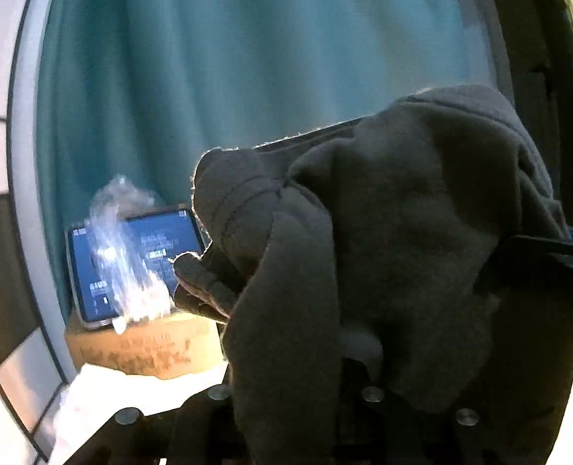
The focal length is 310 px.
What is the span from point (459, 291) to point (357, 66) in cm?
53.6

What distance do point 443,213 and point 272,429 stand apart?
0.081m

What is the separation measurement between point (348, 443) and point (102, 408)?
15.53 inches

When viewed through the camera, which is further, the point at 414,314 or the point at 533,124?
the point at 533,124

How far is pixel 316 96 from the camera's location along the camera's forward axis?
51.8 centimetres

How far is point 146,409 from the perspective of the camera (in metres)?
0.337

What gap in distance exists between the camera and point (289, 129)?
0.535m

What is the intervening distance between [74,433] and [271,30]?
27.59 inches

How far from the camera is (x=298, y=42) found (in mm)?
488

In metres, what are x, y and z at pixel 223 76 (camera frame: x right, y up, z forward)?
(-0.115, 0.284, 0.497)

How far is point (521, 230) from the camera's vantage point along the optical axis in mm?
83

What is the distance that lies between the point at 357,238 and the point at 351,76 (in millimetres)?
518

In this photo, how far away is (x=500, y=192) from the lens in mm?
84

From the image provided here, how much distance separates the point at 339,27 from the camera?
477mm

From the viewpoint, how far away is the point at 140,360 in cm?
41.0

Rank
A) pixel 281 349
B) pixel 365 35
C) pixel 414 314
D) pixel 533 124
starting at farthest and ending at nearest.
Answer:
pixel 533 124 → pixel 365 35 → pixel 414 314 → pixel 281 349

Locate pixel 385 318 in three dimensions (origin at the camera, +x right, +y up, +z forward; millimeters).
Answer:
(31, -27, 91)

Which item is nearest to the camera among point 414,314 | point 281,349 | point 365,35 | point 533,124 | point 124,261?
point 281,349

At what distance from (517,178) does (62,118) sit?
66.4cm

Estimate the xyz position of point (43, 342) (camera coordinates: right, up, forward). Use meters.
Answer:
(-0.427, -0.178, 0.381)

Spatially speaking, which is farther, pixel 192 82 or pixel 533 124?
pixel 533 124

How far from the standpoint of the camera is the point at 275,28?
47.8cm

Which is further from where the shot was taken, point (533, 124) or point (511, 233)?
point (533, 124)
